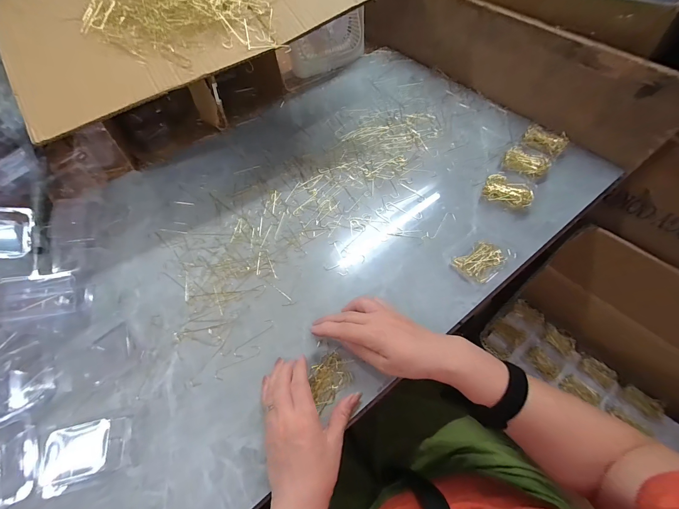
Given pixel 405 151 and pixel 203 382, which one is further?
pixel 405 151

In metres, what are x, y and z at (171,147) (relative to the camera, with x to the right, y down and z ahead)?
(-0.350, -0.224, 0.621)

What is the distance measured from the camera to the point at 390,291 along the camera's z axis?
1.400 feet

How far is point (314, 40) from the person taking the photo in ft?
2.374

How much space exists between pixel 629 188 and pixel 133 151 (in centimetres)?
97.3

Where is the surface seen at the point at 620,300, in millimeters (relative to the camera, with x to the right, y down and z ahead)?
(569, 93, 601)

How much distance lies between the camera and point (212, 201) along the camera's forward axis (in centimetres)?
53.6

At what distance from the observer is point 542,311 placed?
0.756m

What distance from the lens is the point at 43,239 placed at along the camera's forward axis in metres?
0.492

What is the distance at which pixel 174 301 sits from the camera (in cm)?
43.8

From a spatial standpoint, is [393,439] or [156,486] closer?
[156,486]

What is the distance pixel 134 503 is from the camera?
318 mm

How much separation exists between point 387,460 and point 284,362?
0.270 m

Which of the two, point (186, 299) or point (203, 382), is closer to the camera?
point (203, 382)

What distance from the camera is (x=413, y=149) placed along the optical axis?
0.574m

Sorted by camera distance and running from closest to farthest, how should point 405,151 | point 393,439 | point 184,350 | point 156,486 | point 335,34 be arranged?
point 156,486
point 184,350
point 393,439
point 405,151
point 335,34

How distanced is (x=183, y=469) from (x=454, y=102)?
77.3 cm

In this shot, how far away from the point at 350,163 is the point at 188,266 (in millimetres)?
334

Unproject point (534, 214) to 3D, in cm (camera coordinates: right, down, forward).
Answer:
(31.6, -6.5, 48.1)

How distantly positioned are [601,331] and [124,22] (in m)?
1.067

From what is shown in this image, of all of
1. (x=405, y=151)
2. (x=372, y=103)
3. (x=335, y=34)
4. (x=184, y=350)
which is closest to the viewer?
(x=184, y=350)

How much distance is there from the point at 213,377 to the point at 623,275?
72.8 cm

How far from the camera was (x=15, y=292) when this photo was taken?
43.2cm
